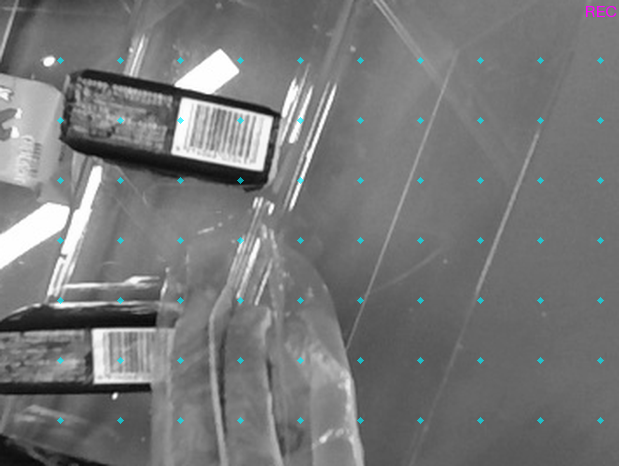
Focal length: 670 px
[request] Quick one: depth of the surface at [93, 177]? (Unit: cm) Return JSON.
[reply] {"result_cm": 32.3}
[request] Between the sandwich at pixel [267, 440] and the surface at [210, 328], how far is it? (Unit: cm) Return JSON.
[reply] {"result_cm": 4.9}
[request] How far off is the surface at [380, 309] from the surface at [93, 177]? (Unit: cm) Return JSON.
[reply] {"result_cm": 17.4}
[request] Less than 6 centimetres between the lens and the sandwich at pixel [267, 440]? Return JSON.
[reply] {"result": false}
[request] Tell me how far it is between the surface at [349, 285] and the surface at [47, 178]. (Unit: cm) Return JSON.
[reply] {"result_cm": 17.2}
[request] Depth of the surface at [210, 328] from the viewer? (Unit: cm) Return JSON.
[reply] {"result_cm": 19.7}
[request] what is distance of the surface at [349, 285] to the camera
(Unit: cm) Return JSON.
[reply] {"result_cm": 38.3}
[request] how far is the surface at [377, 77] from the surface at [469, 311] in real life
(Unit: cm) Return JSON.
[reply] {"result_cm": 14.2}
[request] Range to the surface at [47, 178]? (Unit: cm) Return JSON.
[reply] {"result_cm": 30.6}
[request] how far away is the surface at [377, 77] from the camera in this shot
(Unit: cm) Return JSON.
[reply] {"result_cm": 38.0}
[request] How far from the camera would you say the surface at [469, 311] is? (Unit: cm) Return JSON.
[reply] {"result_cm": 39.0}
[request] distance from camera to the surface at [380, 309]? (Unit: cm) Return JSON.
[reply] {"result_cm": 38.5}
